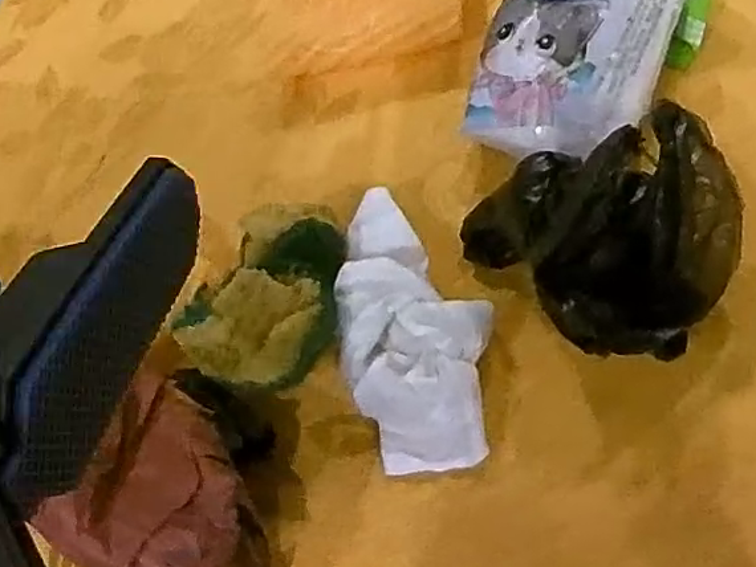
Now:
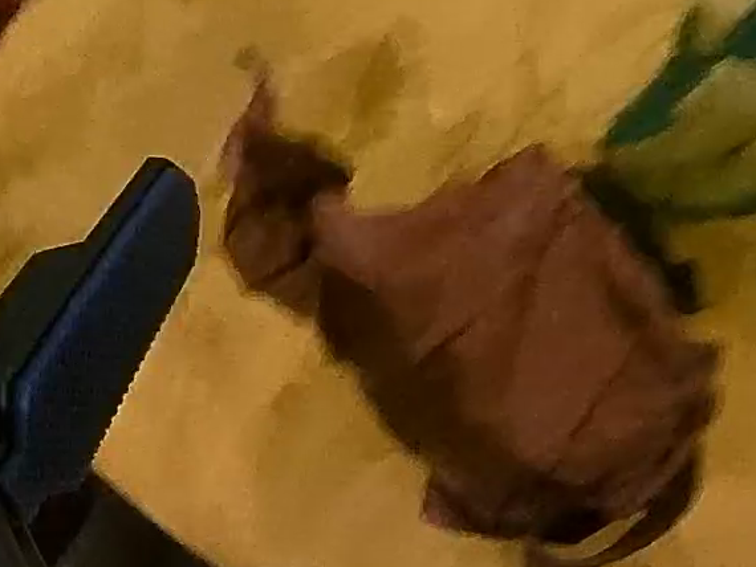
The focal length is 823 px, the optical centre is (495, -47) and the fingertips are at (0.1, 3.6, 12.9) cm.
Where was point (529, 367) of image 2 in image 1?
[121, 507]
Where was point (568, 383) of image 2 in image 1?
[146, 514]
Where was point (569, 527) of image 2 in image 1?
out of view
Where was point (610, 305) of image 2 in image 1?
[185, 457]
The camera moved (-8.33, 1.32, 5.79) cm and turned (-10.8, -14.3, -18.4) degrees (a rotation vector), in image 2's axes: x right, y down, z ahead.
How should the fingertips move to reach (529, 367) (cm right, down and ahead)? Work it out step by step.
Same point in image 1: (121, 507)
Lens distortion: too large to triangulate
Depth ~ 12.2 cm
Right of the camera ~ 0.6 cm
Down from the camera ~ 6.8 cm
From the fingertips = (right, down, depth) - fingertips = (0.6, 6.8, 12.2) - (0.1, 3.6, 12.9) = (0.5, 3.2, -0.7) cm
Between the fingers? no
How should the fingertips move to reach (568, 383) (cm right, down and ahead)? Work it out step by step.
Same point in image 1: (146, 514)
Lens distortion: too large to triangulate
Depth ~ 11.9 cm
Right of the camera ~ 1.2 cm
Down from the camera ~ 6.9 cm
From the fingertips = (right, down, depth) - fingertips = (1.2, 6.9, 11.9) - (0.1, 3.6, 12.9) = (1.1, 3.3, -1.0) cm
Between the fingers? no
